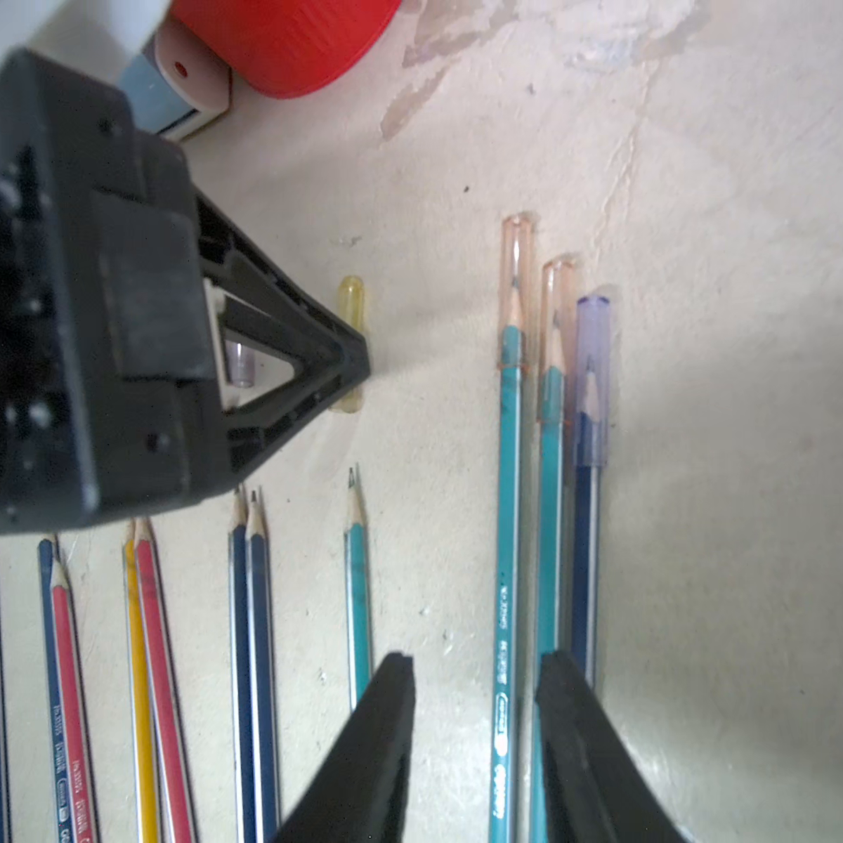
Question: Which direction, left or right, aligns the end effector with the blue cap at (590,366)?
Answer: I'm going with right.

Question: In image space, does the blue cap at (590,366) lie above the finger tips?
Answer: Yes.

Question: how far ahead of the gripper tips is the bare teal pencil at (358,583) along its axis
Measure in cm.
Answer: The bare teal pencil at (358,583): 5.8 cm.

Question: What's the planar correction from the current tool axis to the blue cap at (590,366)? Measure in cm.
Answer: To line the gripper up with the blue cap at (590,366) in its own frame, it should move 3.3 cm right and 3.7 cm up.

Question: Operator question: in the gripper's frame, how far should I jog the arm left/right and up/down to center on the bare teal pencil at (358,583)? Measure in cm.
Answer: To line the gripper up with the bare teal pencil at (358,583) in its own frame, it should move 4.1 cm left and 3.1 cm down.

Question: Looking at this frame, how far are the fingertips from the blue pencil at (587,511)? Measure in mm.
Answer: The blue pencil at (587,511) is 59 mm away.

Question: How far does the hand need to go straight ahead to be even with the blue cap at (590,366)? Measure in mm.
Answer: 71 mm along the approach axis.

